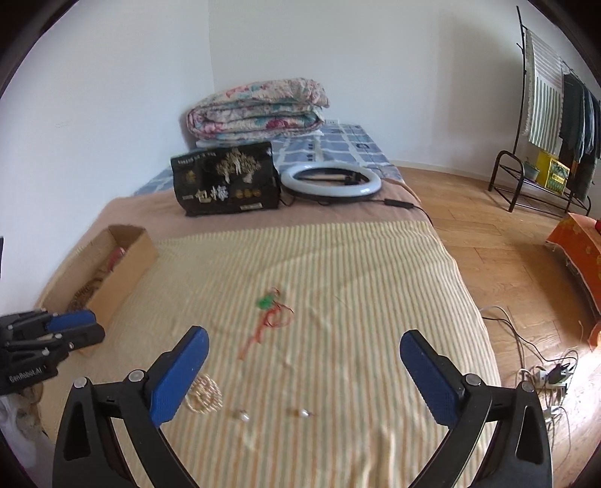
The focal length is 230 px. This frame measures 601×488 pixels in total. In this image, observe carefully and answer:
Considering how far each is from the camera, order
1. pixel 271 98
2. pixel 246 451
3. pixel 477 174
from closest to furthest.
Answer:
pixel 246 451, pixel 271 98, pixel 477 174

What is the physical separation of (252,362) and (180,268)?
8.64 inches

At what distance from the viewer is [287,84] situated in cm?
87.8

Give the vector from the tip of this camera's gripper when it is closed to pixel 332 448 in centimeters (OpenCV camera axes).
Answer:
(2.8, 14.4, 3.8)

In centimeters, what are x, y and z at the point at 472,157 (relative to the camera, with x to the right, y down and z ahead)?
(141.6, -85.6, 139.0)

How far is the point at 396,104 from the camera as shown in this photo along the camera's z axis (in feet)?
4.107

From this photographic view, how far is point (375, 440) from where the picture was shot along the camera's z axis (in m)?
0.167

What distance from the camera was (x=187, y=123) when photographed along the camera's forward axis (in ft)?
3.164

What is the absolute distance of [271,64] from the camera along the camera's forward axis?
1.121 m

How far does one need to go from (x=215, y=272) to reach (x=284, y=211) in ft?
0.685

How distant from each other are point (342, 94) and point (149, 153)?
124.7cm

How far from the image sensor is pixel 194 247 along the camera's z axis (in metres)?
0.401

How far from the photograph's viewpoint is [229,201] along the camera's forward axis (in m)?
0.473

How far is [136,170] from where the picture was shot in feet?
2.435

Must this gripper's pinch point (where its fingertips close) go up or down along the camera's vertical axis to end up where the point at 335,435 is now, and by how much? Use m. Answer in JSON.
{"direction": "down", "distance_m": 0.134}

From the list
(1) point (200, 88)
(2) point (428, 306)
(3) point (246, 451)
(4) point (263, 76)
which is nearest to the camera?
(3) point (246, 451)

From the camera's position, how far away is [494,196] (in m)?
1.269

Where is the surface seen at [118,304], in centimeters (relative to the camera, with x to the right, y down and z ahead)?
(-31.0, 7.4, 29.5)

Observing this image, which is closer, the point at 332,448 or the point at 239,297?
the point at 332,448

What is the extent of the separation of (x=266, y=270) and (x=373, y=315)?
166 mm

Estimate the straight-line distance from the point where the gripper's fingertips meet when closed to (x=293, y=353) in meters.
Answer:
0.140

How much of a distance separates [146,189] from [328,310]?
2.828ft

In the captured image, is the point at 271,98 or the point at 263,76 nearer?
the point at 271,98

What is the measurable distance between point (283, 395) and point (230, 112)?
1235 millimetres

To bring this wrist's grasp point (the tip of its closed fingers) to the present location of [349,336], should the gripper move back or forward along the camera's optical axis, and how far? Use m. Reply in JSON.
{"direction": "forward", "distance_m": 0.133}

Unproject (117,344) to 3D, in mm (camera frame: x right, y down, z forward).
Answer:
(-278, 126, 247)

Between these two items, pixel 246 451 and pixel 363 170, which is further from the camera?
pixel 363 170
